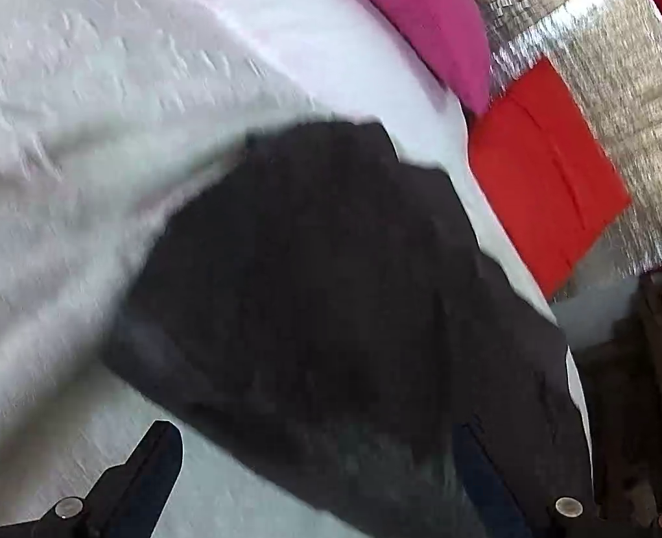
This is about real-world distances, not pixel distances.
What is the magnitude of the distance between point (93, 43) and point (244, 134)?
0.14 meters

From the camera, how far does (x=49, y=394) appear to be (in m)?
0.12

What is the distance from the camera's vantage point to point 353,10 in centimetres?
40.0

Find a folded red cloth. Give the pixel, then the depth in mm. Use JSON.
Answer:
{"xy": [544, 172], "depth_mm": 710}

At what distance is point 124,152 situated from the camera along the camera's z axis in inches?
7.56

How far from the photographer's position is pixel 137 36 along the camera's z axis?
0.820 ft

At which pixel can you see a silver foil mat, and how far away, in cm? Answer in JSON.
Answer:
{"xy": [609, 87], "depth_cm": 67.3}

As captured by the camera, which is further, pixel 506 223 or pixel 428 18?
pixel 506 223

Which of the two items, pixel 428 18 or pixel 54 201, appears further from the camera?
pixel 428 18

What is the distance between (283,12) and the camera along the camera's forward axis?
0.38 m

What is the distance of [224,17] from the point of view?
14.48 inches

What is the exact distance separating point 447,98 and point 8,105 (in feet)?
1.59

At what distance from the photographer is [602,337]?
1046 mm

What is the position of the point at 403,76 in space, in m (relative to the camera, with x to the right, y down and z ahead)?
(0.087, -0.232, 0.431)

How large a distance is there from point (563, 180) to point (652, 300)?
0.44 m

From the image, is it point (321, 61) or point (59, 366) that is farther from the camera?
point (321, 61)

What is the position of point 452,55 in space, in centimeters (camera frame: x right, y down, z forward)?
(13.7, -24.4, 38.9)

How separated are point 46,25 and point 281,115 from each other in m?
0.21

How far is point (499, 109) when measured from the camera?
2.227ft
